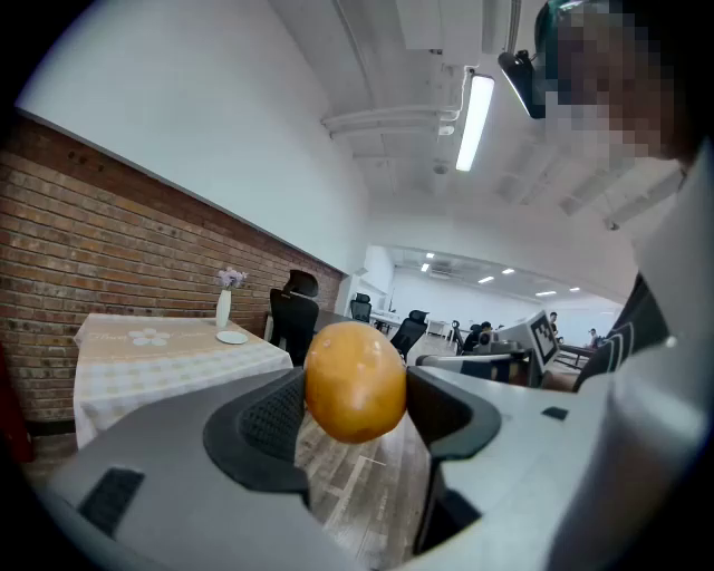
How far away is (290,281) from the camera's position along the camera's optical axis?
1.40 metres

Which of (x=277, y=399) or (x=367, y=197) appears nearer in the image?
(x=277, y=399)

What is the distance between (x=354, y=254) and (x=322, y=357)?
3.01 meters

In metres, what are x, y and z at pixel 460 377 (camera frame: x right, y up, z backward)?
(0.050, -0.045, -0.068)

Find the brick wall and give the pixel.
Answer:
[100, 245]

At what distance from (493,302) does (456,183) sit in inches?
174.76

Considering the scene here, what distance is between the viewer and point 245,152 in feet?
2.71

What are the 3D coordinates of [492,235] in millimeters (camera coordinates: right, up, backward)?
(2399, 878, -2454)

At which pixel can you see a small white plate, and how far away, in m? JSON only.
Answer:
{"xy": [231, 336], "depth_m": 0.723}

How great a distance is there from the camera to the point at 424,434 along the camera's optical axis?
67 mm

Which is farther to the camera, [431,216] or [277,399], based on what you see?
[431,216]

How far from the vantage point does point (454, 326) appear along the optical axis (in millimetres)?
3349

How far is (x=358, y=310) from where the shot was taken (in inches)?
125.25

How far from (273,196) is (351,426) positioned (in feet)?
4.90

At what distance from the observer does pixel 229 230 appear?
1.02 metres

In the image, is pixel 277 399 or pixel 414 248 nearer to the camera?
pixel 277 399

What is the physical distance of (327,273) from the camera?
2.54 metres

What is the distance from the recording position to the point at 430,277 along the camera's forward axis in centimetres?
538.0

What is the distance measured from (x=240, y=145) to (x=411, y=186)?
278.4cm
